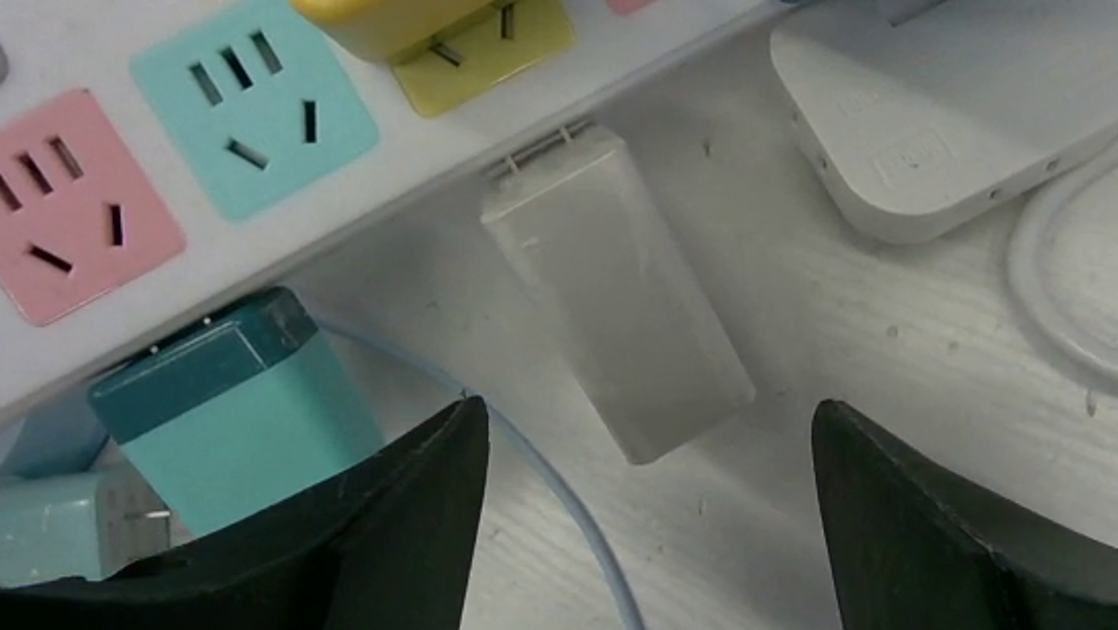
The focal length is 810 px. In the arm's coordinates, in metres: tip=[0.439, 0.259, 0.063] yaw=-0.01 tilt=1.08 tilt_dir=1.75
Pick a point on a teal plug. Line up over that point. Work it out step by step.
Teal plug: pixel (231, 414)
Going straight down, the gripper lands at: (662, 422)
Error right in the picture ≈ -0.080 m
Error up in the picture ≈ 0.001 m
Picture right, in the arm's axes = (cos(yaw), sin(yaw)) = (cos(-0.01), sin(-0.01)) = (1.000, -0.010)
Picture up, in the arm's axes = (-sin(yaw), cos(yaw)) = (0.010, 1.000)
Move = error right * picture right + error up * picture up = -0.080 * (1.000, -0.010) + 0.001 * (0.010, 1.000) = (-0.080, 0.002) m
Goal = tip + move = (0.439, 0.259) + (-0.080, 0.002) = (0.359, 0.261) m
Length of the move = sqrt((-0.080)^2 + 0.002^2) = 0.080 m
Lined up before moving (within 0.02 m)? 0.080 >= 0.02, so no
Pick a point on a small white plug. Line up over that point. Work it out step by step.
Small white plug: pixel (620, 301)
Going straight down, the gripper lands at: (662, 422)
Error right in the picture ≈ -0.003 m
Error up in the picture ≈ 0.021 m
Picture right, in the arm's axes = (cos(yaw), sin(yaw)) = (cos(-0.01), sin(-0.01)) = (1.000, -0.010)
Picture up, in the arm's axes = (-sin(yaw), cos(yaw)) = (0.010, 1.000)
Move = error right * picture right + error up * picture up = -0.003 * (1.000, -0.010) + 0.021 * (0.010, 1.000) = (-0.003, 0.021) m
Goal = tip + move = (0.439, 0.259) + (-0.003, 0.021) = (0.436, 0.280) m
Length of the move = sqrt((-0.003)^2 + 0.021^2) = 0.021 m
Lined up before moving (within 0.02 m)? 0.021 >= 0.02, so no
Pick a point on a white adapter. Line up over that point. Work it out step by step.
White adapter: pixel (957, 86)
Going straight down, the gripper lands at: (662, 422)
Error right in the picture ≈ 0.058 m
Error up in the picture ≈ 0.065 m
Picture right, in the arm's axes = (cos(yaw), sin(yaw)) = (cos(-0.01), sin(-0.01)) = (1.000, -0.010)
Picture up, in the arm's axes = (-sin(yaw), cos(yaw)) = (0.010, 1.000)
Move = error right * picture right + error up * picture up = 0.058 * (1.000, -0.010) + 0.065 * (0.010, 1.000) = (0.059, 0.064) m
Goal = tip + move = (0.439, 0.259) + (0.059, 0.064) = (0.498, 0.323) m
Length of the move = sqrt(0.059^2 + 0.064^2) = 0.087 m
Lined up before moving (within 0.02 m)? 0.087 >= 0.02, so no
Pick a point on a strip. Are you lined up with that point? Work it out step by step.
Strip: pixel (170, 158)
Going straight down, the gripper lands at: (662, 422)
Error right in the picture ≈ -0.076 m
Error up in the picture ≈ 0.045 m
Picture right, in the arm's axes = (cos(yaw), sin(yaw)) = (cos(-0.01), sin(-0.01)) = (1.000, -0.010)
Picture up, in the arm's axes = (-sin(yaw), cos(yaw)) = (0.010, 1.000)
Move = error right * picture right + error up * picture up = -0.076 * (1.000, -0.010) + 0.045 * (0.010, 1.000) = (-0.076, 0.046) m
Goal = tip + move = (0.439, 0.259) + (-0.076, 0.046) = (0.363, 0.305) m
Length of the move = sqrt((-0.076)^2 + 0.046^2) = 0.089 m
Lined up (within 0.02 m)? 0.089 >= 0.02, so no
